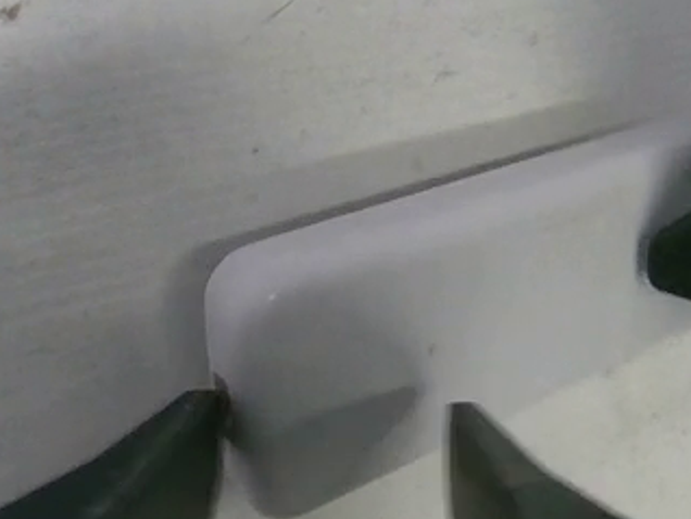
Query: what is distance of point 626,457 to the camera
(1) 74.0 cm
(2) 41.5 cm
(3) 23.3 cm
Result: 3
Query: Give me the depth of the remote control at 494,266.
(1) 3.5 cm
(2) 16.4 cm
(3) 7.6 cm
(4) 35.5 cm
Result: 2
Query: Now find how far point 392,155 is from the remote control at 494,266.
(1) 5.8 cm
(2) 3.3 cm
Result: 2
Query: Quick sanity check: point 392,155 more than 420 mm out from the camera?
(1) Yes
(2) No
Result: 2
